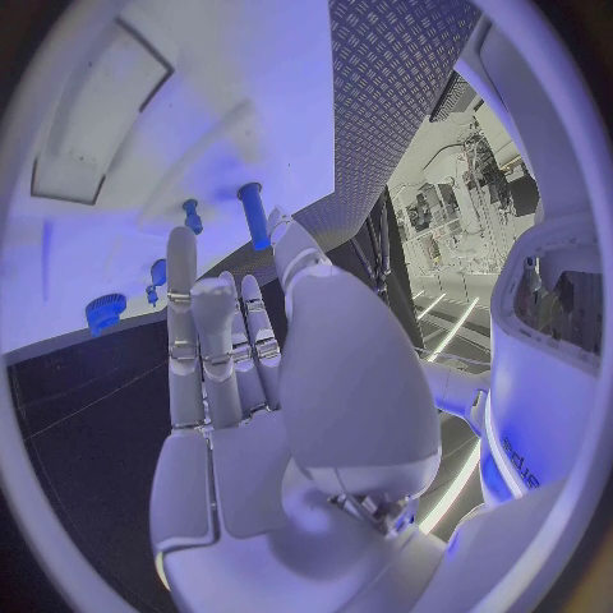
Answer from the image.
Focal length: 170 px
Is the distance from the camera to the point at (304,125) greater than the distance to the point at (374,253)? No.
Figure out the depth difference between the point at (152,370) and the closer point at (350,118)
Roughly is fine. 518 millimeters.
how far away is the point at (448,383) from the camera in this shot
Roughly is fine. 286 millimeters.
